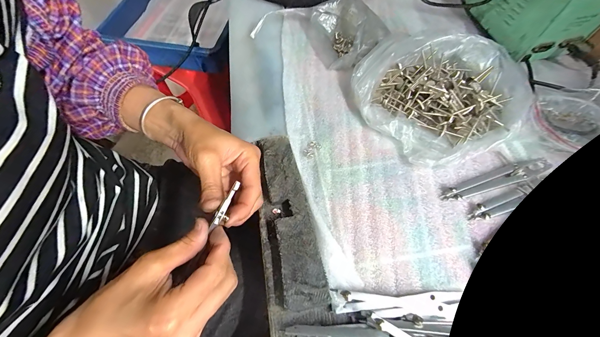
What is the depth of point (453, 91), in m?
0.299
